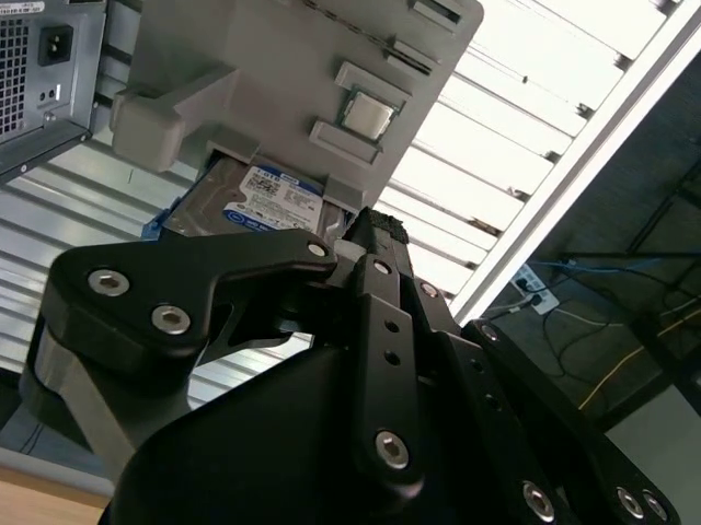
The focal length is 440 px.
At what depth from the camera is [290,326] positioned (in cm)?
11.2

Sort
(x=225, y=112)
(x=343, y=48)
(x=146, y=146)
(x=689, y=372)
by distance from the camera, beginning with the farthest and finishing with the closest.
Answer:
(x=689, y=372)
(x=225, y=112)
(x=343, y=48)
(x=146, y=146)

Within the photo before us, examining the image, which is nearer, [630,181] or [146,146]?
[146,146]

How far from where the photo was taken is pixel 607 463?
89mm

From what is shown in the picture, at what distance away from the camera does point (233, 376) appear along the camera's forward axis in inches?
20.01

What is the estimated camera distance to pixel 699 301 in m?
1.402

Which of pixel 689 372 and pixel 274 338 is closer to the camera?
pixel 274 338

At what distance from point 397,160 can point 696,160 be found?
124.6cm

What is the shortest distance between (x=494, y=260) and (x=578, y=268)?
105.7 centimetres

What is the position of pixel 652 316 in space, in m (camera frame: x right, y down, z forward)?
(1.020, 0.193, 1.444)

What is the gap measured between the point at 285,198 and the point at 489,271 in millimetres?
216

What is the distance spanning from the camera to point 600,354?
61.61 inches

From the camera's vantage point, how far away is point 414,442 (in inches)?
2.73

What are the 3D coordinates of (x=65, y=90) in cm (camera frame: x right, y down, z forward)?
(-21.3, -12.7, 32.2)

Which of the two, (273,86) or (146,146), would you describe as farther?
(273,86)

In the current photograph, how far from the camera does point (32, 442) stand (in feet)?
4.866

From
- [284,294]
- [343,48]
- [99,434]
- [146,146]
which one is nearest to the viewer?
[99,434]

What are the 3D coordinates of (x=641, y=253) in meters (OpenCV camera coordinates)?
(0.812, -0.017, 1.193)

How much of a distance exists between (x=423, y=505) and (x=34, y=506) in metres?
1.494

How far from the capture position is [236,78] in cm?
32.6

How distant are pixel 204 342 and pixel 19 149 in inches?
11.96

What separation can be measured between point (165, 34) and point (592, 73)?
0.318m

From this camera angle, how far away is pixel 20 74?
0.270m
